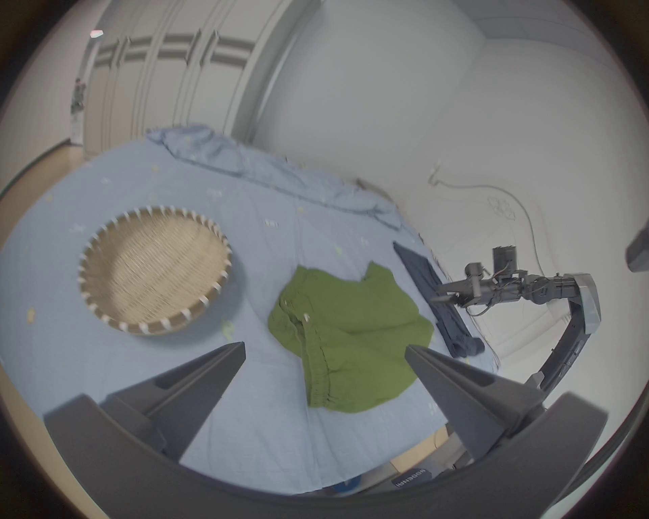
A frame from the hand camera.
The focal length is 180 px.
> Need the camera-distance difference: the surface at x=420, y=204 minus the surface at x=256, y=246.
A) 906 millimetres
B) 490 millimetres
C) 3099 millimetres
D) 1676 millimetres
A) 906 millimetres
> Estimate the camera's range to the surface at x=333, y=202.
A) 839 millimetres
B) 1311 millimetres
A) 839 millimetres
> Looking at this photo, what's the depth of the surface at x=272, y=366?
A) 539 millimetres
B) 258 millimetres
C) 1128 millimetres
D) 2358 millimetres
B) 258 millimetres
